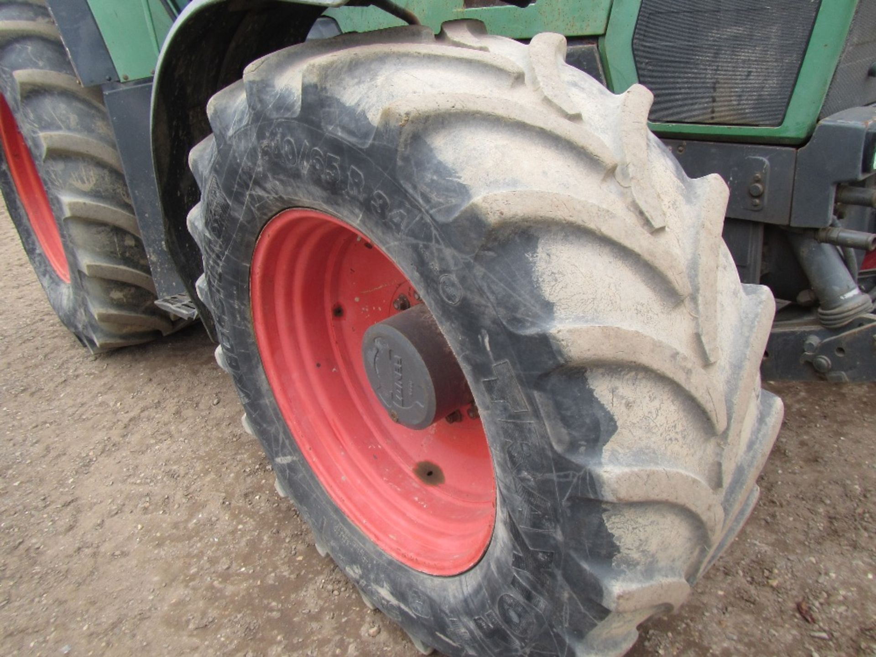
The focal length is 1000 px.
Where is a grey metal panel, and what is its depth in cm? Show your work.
Pixel: (142, 175)
Edges: (122, 84), (168, 296)
Size in pixels = sqrt((168 - 122)^2 + (296 - 84)^2) = 217 px
Physical size ≈ 61.0 cm
Depth = focal length * physical size / size in pixels = 1000 * 61.0 / 217 = 281.1 cm
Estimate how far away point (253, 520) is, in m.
2.646
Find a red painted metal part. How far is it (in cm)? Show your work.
Pixel: (347, 411)
Edges: (271, 221), (455, 574)
Size in pixels = sqrt((455 - 271)^2 + (574 - 221)^2) = 398 px
Physical size ≈ 91.8 cm
Depth = focal length * physical size / size in pixels = 1000 * 91.8 / 398 = 230.7 cm
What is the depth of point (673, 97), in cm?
219.8
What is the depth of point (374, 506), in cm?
230.5
